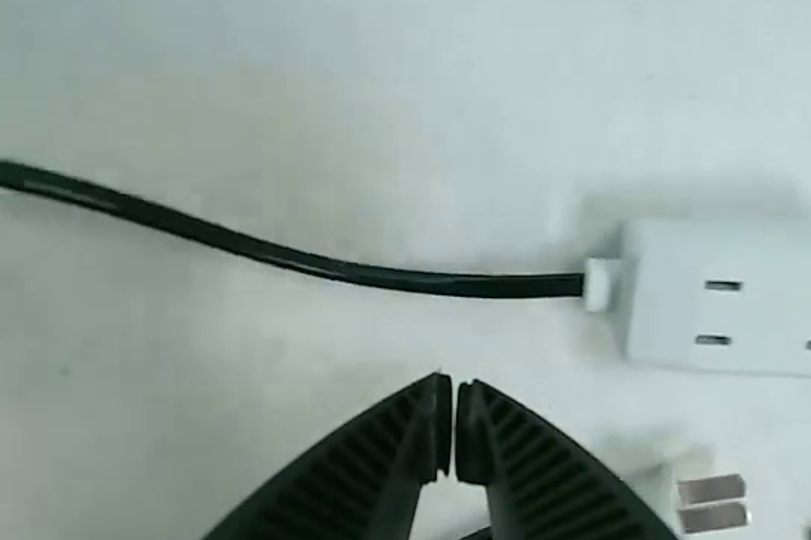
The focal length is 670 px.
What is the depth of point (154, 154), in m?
0.16
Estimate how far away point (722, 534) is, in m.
0.19
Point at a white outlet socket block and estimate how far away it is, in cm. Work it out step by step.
Location: (740, 294)
Edges: (727, 370), (735, 220)
Size in the image = √((735 − 727)² + (370 − 220)²) = 150 px
Physical size ≈ 3.5 cm
Distance from the camera = focal length × physical size ÷ size in the image = 670 × 3.5 ÷ 150 = 15.6 cm
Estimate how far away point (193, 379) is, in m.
0.18
